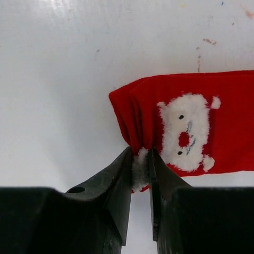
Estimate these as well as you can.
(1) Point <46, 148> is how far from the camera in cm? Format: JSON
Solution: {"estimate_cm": 15.2}
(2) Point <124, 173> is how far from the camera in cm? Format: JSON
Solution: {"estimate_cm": 10.4}
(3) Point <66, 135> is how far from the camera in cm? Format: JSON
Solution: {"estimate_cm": 14.8}
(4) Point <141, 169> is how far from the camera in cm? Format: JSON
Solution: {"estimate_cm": 13.5}
